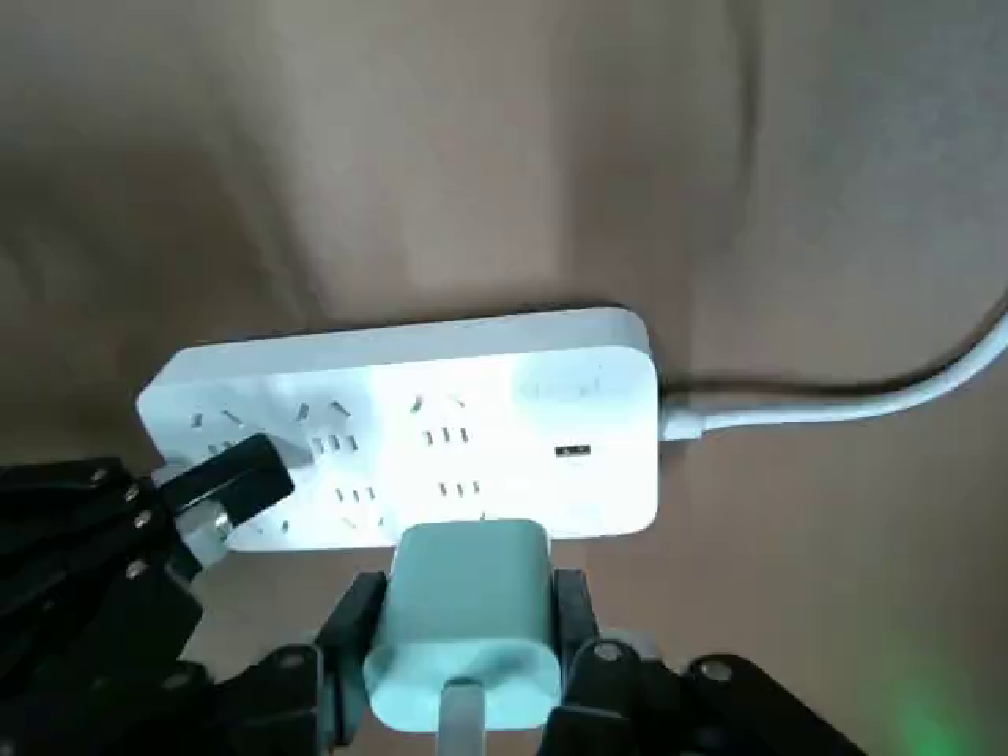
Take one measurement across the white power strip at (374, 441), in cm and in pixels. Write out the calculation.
Real size ≈ 18.0 cm
Edges: (166, 461), (657, 416)
Apparent size = √((657 − 166)² + (461 − 416)²) = 493 px
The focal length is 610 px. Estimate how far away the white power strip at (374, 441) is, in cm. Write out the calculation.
Depth = focal length × real size / apparent size = 610 × 18.0 / 493 = 22.3 cm
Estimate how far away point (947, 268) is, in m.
0.200
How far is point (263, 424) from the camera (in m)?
0.215
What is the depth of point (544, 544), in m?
0.152
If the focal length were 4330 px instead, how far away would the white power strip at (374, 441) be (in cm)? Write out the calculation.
Depth = focal length × real size / apparent size = 4330 × 18.0 / 493 = 158.1 cm
